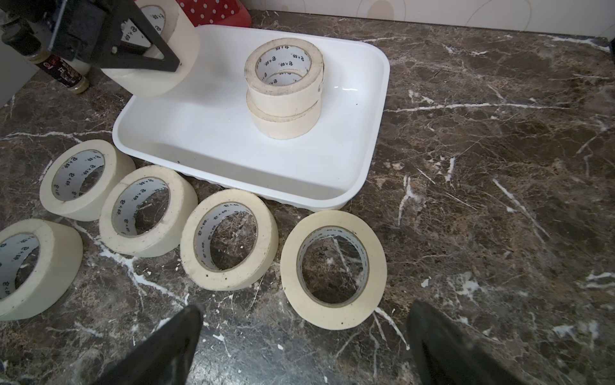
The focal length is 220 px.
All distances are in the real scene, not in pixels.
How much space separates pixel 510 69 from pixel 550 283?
31.8 centimetres

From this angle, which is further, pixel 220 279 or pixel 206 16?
pixel 206 16

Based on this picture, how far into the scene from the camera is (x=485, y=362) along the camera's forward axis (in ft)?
0.204

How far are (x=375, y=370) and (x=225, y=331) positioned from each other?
6.81 inches

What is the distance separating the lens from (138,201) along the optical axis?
0.323 meters

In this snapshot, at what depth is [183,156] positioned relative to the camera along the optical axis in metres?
0.354

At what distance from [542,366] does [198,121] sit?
21.06 inches

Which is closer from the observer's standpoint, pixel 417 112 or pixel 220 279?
pixel 220 279

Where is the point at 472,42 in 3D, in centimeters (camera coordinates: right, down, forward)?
(30.4, -25.4, 39.4)

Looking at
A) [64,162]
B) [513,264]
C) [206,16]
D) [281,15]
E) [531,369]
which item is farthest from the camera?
[281,15]

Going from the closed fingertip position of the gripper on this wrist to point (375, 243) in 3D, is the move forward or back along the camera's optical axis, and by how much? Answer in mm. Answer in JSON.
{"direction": "forward", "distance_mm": 145}

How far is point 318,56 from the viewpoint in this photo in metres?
0.304

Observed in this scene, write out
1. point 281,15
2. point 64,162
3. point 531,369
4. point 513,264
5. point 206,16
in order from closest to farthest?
point 531,369 → point 513,264 → point 64,162 → point 206,16 → point 281,15

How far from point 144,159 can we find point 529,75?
0.593 metres

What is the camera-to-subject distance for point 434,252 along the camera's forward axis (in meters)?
0.265

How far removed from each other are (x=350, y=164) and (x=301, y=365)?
24.0 centimetres

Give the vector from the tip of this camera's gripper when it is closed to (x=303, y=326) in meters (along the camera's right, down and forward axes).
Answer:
(-0.004, 0.095, 0.153)

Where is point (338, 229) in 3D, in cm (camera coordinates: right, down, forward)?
(3.9, 4.3, 26.0)

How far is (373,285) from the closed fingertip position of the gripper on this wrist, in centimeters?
15.2

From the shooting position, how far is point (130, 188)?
0.996ft

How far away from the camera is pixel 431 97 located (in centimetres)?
35.4

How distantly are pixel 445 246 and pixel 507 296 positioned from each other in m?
0.075

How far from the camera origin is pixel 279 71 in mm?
348

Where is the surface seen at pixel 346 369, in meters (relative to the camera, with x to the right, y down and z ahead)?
(0.043, 0.178, 0.230)

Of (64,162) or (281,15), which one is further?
(281,15)

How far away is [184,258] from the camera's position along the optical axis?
0.254 meters

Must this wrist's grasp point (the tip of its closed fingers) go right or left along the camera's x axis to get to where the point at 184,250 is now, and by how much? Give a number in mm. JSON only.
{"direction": "left", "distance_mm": 148}
